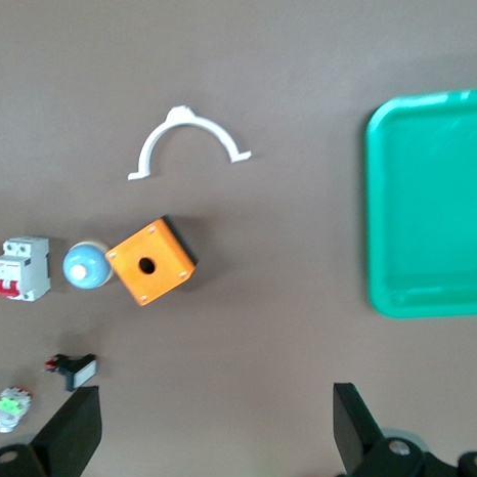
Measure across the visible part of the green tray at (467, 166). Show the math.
Actual size: about 26.3 cm
Edges: (466, 90), (469, 314)
Size in the image = sqrt((469 - 466)^2 + (314 - 90)^2) = 224 px
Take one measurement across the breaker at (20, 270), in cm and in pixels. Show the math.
Actual size: about 7.8 cm
Edges: (20, 237), (20, 299)
Size in the image = 299 - 237 = 62 px
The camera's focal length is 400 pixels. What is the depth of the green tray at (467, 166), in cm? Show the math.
Distance from the camera = focal length * actual size / size in the image = 400 * 26.3 / 224 = 47.0 cm
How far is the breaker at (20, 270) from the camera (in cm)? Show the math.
Distance from the camera = focal length * actual size / size in the image = 400 * 7.8 / 62 = 50.3 cm
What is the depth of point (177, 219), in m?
0.511
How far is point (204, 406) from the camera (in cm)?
58.3
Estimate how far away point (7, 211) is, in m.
0.527
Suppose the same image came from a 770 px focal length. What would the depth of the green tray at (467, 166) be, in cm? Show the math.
Distance from the camera = focal length * actual size / size in the image = 770 * 26.3 / 224 = 90.4 cm
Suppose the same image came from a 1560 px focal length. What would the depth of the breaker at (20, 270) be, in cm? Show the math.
Distance from the camera = focal length * actual size / size in the image = 1560 * 7.8 / 62 = 196.3 cm
